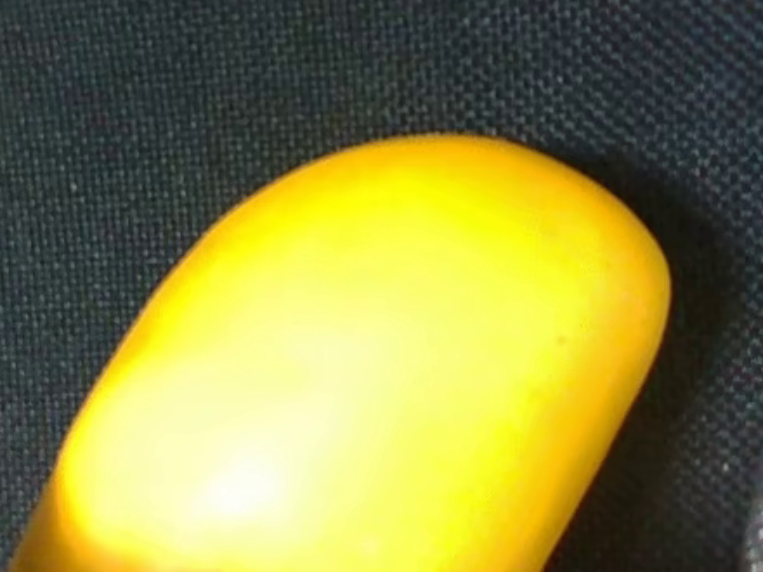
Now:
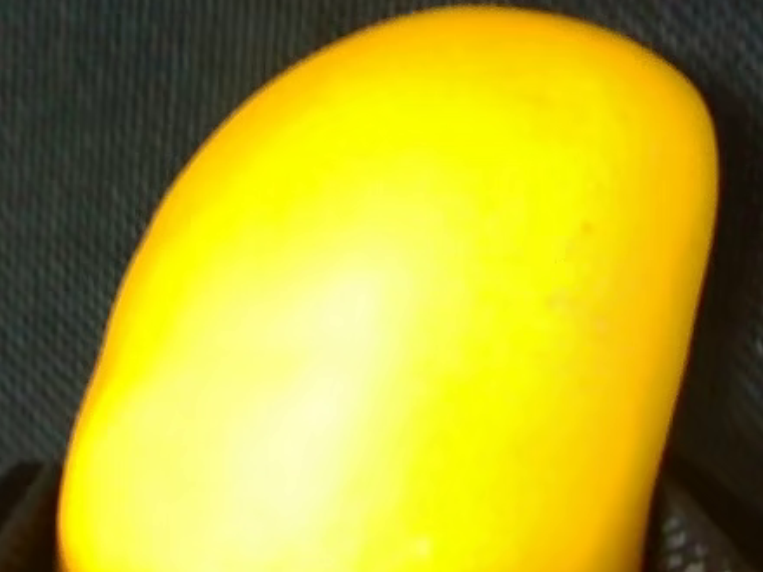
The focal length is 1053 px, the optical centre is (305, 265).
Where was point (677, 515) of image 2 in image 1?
on the gripper
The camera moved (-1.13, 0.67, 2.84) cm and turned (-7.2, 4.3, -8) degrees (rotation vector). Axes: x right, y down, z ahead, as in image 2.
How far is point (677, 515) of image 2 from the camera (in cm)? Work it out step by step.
In image 1: it moves with the camera, so can't triangulate
Depth by eye ≈ 11.0 cm
